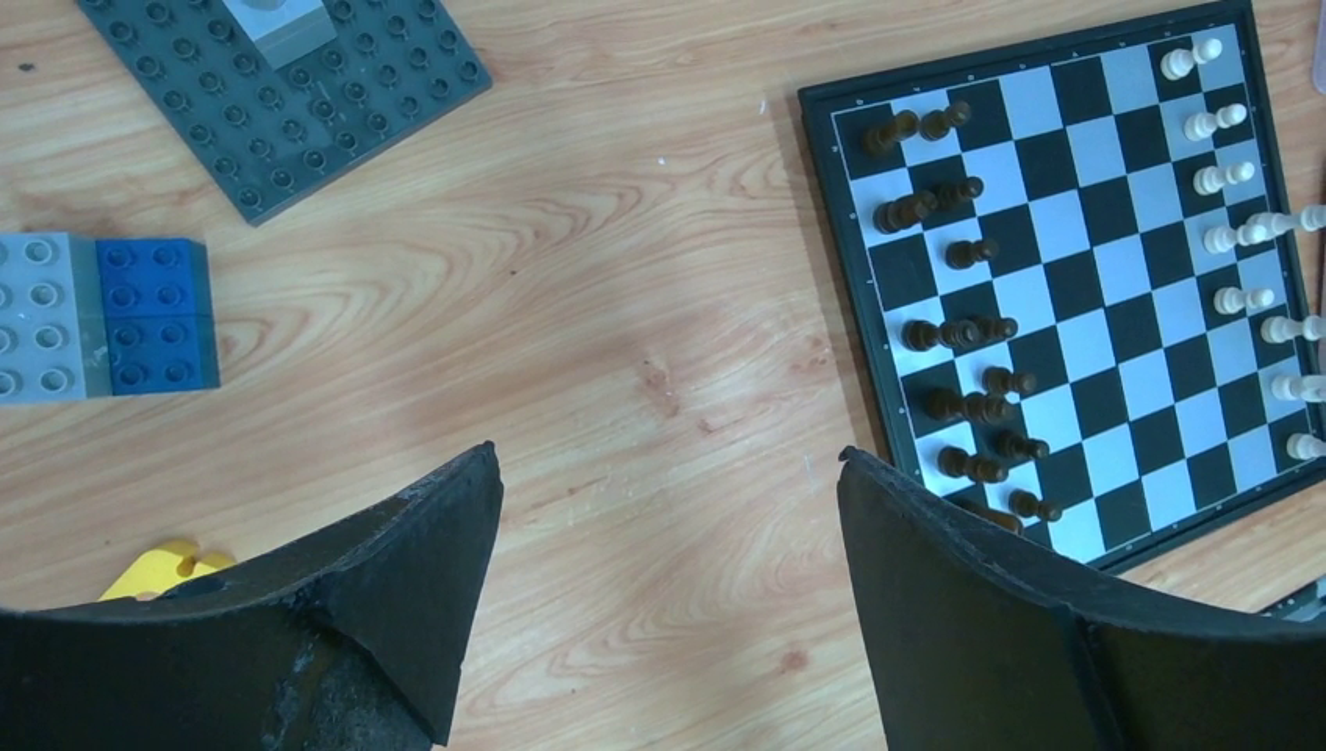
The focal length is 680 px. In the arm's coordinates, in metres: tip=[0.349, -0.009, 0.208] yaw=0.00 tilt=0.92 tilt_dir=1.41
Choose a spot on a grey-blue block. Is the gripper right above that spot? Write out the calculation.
Grey-blue block: at (52, 324)
Going straight down, the gripper lands at: (584, 420)
Offset right in the image ≈ -0.204 m
Offset up in the image ≈ 0.037 m
Image right, in the arm's axes = (cos(yaw), sin(yaw)) = (cos(0.00), sin(0.00)) = (1.000, 0.000)
Image up, in the arm's axes = (-sin(yaw), cos(yaw)) = (0.000, 1.000)
Move = offset right × image right + offset up × image up = -0.204 × (1.000, 0.000) + 0.037 × (0.000, 1.000) = (-0.204, 0.037) m
Target = tip + move = (0.349, -0.009) + (-0.204, 0.037) = (0.145, 0.028) m
Distance to move = √((-0.204)² + 0.037²) = 0.207 m
Lined up (within 0.02 m)? 0.207 ≥ 0.02, so no
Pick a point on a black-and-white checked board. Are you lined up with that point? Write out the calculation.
Black-and-white checked board: at (1157, 415)
Going straight down, the gripper lands at: (584, 420)
Offset right in the image ≈ 0.345 m
Offset up in the image ≈ 0.005 m
Image right, in the arm's axes = (cos(yaw), sin(yaw)) = (cos(0.00), sin(0.00)) = (1.000, 0.000)
Image up, in the arm's axes = (-sin(yaw), cos(yaw)) = (0.000, 1.000)
Move = offset right × image right + offset up × image up = 0.345 × (1.000, 0.000) + 0.005 × (0.000, 1.000) = (0.345, 0.005) m
Target = tip + move = (0.349, -0.009) + (0.345, 0.005) = (0.694, -0.004) m
Distance to move = √(0.345² + 0.005²) = 0.345 m
Lined up (within 0.02 m)? 0.345 ≥ 0.02, so no
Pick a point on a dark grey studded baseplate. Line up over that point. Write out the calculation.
Dark grey studded baseplate: at (279, 129)
Going straight down, the gripper lands at: (584, 420)
Offset right in the image ≈ -0.138 m
Offset up in the image ≈ 0.128 m
Image right, in the arm's axes = (cos(yaw), sin(yaw)) = (cos(0.00), sin(0.00)) = (1.000, 0.000)
Image up, in the arm's axes = (-sin(yaw), cos(yaw)) = (0.000, 1.000)
Move = offset right × image right + offset up × image up = -0.138 × (1.000, 0.000) + 0.128 × (0.000, 1.000) = (-0.138, 0.128) m
Target = tip + move = (0.349, -0.009) + (-0.138, 0.128) = (0.211, 0.119) m
Distance to move = √((-0.138)² + 0.128²) = 0.188 m
Lined up to begin with (within 0.02 m)? 0.188 ≥ 0.02, so no
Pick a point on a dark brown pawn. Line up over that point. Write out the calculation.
Dark brown pawn: at (964, 254)
Going straight down, the gripper lands at: (584, 420)
Offset right in the image ≈ 0.197 m
Offset up in the image ≈ 0.091 m
Image right, in the arm's axes = (cos(yaw), sin(yaw)) = (cos(0.00), sin(0.00)) = (1.000, 0.000)
Image up, in the arm's axes = (-sin(yaw), cos(yaw)) = (0.000, 1.000)
Move = offset right × image right + offset up × image up = 0.197 × (1.000, 0.000) + 0.091 × (0.000, 1.000) = (0.197, 0.091) m
Target = tip + move = (0.349, -0.009) + (0.197, 0.091) = (0.546, 0.082) m
Distance to move = √(0.197² + 0.091²) = 0.217 m
Lined up to begin with (within 0.02 m)? 0.217 ≥ 0.02, so no
